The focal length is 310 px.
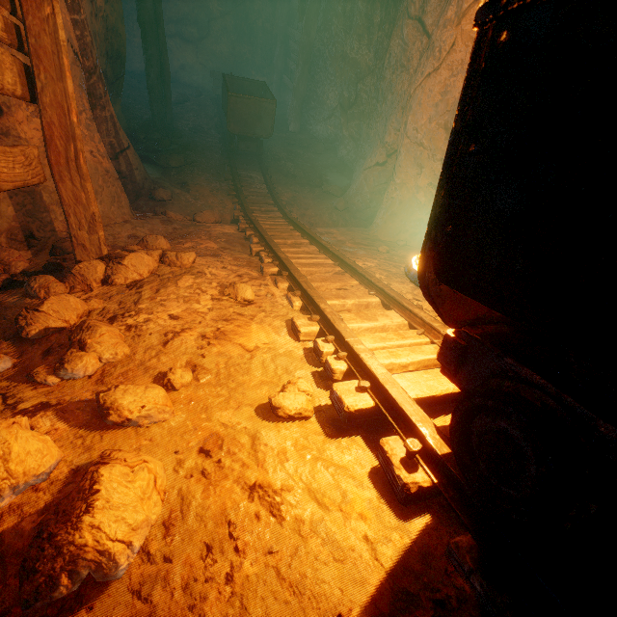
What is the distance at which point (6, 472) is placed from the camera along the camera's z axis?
0.98 m

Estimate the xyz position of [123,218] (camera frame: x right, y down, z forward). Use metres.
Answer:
(-2.49, -1.21, 4.16)

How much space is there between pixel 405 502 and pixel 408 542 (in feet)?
0.44

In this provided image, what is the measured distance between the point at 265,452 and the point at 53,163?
2.62 m

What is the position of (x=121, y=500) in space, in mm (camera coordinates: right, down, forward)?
(-577, 595, 955)

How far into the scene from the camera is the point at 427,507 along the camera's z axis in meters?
1.15

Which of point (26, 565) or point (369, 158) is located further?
point (369, 158)

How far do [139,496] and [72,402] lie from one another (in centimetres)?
74

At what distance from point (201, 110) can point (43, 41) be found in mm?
8897

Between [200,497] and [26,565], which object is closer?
[26,565]

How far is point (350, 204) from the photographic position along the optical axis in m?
6.87

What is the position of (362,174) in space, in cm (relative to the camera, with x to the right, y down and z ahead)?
(118, -288, 666)

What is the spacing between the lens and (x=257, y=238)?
427 centimetres

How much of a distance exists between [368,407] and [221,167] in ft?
24.0

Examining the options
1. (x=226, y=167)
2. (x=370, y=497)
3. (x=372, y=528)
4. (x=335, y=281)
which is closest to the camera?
(x=372, y=528)

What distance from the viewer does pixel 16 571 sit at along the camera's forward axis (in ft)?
2.91

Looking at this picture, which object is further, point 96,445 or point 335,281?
point 335,281

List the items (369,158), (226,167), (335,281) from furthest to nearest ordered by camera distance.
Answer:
1. (226,167)
2. (369,158)
3. (335,281)

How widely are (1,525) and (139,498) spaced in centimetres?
41

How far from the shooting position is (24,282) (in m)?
2.59

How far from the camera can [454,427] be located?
109 centimetres

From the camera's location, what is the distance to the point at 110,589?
2.93ft

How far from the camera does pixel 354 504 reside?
117 centimetres
